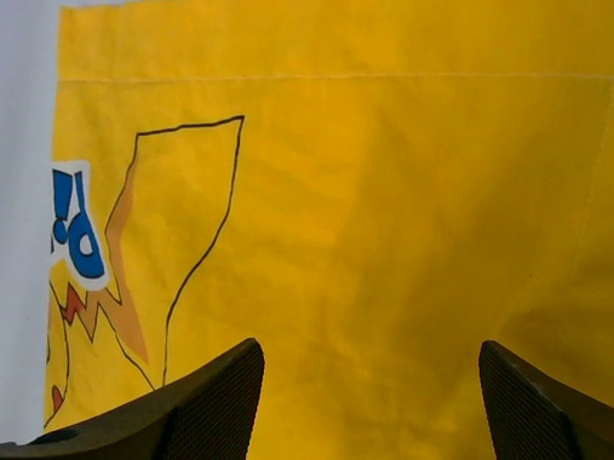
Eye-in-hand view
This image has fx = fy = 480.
Prompt: What distance along the pointing axis separates the jaws from the yellow cloth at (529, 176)?
Response: ~3.6cm

Prompt: Horizontal alignment with the yellow cloth requires moving which way, left or right?
Response: Right

